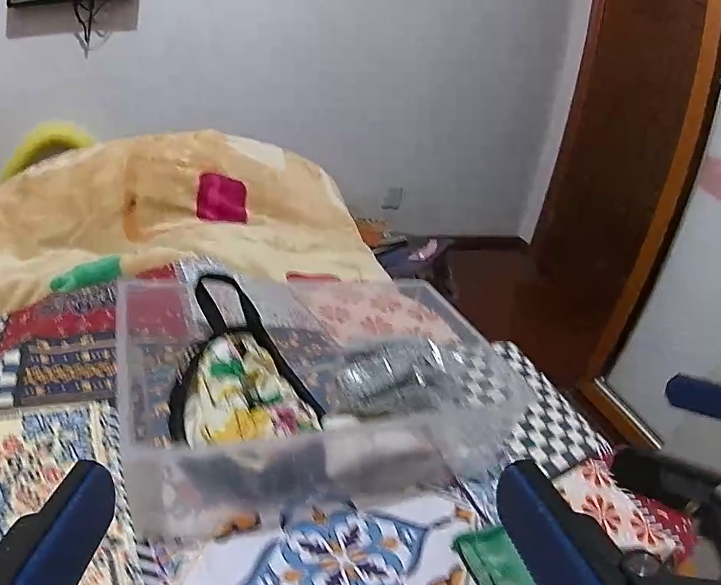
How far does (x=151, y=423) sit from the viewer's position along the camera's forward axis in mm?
284

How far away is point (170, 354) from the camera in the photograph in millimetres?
345

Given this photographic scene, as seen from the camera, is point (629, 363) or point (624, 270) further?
point (624, 270)

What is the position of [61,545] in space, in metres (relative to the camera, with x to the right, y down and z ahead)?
(-0.055, 0.047, 0.065)

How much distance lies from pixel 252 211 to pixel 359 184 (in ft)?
3.724

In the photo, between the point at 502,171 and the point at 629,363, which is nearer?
the point at 629,363

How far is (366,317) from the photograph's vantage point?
0.406 m

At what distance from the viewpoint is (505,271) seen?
87.28 inches

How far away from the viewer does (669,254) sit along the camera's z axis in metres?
1.119

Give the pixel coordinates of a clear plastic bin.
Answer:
[153, 480]

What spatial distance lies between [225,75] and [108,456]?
141.3 centimetres

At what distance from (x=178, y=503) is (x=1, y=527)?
4.50 inches

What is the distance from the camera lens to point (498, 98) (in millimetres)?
1903

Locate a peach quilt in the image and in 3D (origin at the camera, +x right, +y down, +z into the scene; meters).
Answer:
(170, 206), at (-0.289, -0.138, 0.672)

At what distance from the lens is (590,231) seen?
1.993m

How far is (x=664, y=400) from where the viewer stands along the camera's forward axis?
3.732 ft

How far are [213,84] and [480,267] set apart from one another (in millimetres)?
1414

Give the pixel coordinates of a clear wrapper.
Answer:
(382, 373)

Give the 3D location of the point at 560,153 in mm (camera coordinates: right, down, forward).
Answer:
(1003, -699, 2115)

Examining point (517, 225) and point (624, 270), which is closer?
point (624, 270)
